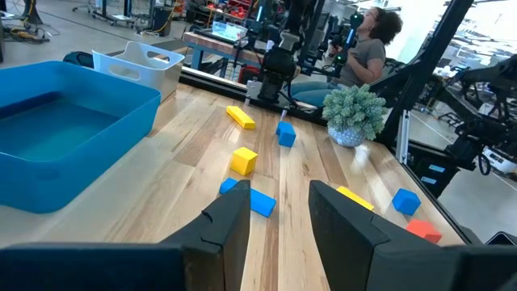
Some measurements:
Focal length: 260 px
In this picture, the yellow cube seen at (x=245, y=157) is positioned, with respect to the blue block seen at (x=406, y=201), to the left.
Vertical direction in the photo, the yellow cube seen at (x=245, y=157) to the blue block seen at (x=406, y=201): down.
